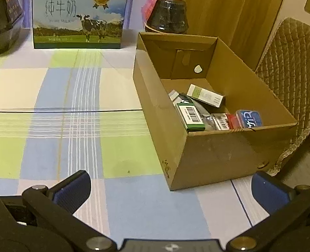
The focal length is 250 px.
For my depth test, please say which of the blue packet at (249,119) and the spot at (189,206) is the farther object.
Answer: the blue packet at (249,119)
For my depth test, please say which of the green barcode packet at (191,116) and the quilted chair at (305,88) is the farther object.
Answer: the quilted chair
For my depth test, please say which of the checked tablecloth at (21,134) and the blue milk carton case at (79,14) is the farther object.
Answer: the blue milk carton case
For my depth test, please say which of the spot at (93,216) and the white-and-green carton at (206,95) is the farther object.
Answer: the white-and-green carton at (206,95)
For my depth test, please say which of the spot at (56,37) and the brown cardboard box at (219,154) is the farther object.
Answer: the spot at (56,37)
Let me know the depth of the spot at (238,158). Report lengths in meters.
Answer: The depth is 0.380 meters.
